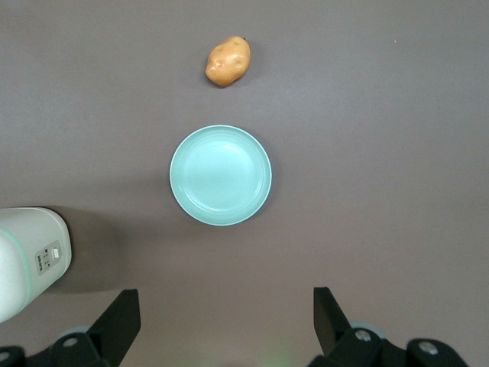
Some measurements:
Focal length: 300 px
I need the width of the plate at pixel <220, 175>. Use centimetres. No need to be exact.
roughly 20cm
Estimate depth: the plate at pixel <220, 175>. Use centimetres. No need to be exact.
roughly 59cm
